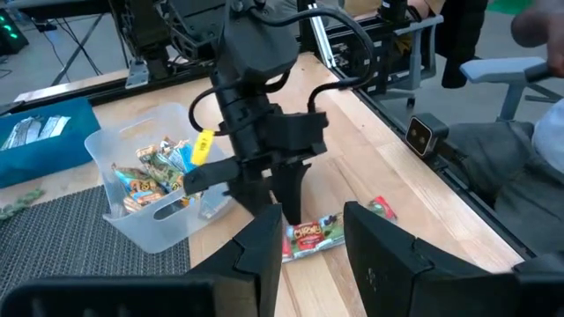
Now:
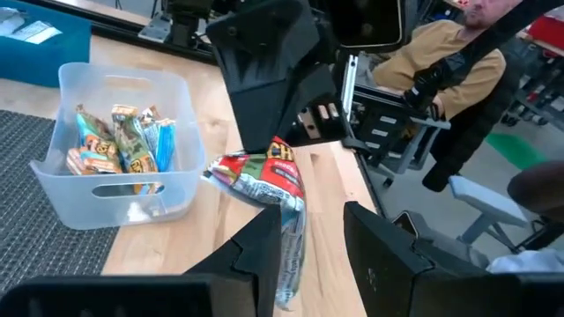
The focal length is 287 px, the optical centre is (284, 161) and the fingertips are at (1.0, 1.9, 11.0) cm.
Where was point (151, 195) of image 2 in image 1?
[198, 203]
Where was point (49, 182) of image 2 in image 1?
[122, 224]
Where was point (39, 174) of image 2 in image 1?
[112, 221]
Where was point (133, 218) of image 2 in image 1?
[194, 227]
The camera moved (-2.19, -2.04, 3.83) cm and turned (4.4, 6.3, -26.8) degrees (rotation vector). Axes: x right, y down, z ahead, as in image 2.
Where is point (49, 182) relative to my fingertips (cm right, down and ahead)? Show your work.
In image 1: (122, 224)
Lens distortion: small
With the camera's turn undone = (122, 224) rotated by (-4.4, -6.3, 26.8) degrees = (59, 157)
Parallax in y = 157 - 182 = -25 px
Pixels from centre = 157 - 161 = -4 px
Depth = (focal length * move down - pixels from centre * move ahead) / parallax = (287 * (-2.04) - (-4) * 3.83) / (-25) = (-585.48 - (-15.32)) / (-25) = -570.16 / (-25) = 22.8 cm
Right of the camera: about -18.9 cm
Down from the camera: about 1.7 cm
From the fingertips = (right, down, depth) - fingertips = (-18.9, 1.7, 22.8) - (1.0, 1.9, 11.0) = (-19.9, -0.2, 11.8) cm
Would the fingertips close on that exact spot? no
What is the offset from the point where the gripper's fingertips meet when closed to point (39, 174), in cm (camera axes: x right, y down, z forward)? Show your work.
In image 1: (112, 221)
Lens distortion: small
With the camera's turn undone = (112, 221) rotated by (-4.4, -6.3, 26.8) degrees = (50, 149)
Parallax in y = 149 - 174 = -25 px
Pixels from centre = 149 - 161 = -12 px
Depth = (focal length * move down - pixels from centre * move ahead) / parallax = (287 * (-2.04) - (-12) * 3.83) / (-25) = (-585.48 - (-45.96)) / (-25) = -539.52 / (-25) = 21.6 cm
Right of the camera: about -18.8 cm
Down from the camera: about 1.0 cm
From the fingertips = (right, down, depth) - fingertips = (-18.8, 1.0, 21.6) - (1.0, 1.9, 11.0) = (-19.8, -0.9, 10.6) cm
Would the fingertips close on that exact spot? no
